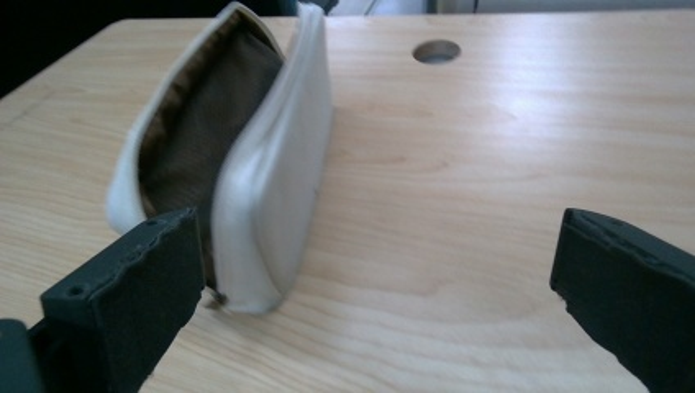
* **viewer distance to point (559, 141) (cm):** 26.6
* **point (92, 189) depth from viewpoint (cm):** 32.2
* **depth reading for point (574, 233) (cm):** 7.6
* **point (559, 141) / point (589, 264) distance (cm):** 22.9
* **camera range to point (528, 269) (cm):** 20.8
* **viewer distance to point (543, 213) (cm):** 22.9
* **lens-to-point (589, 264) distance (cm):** 7.3
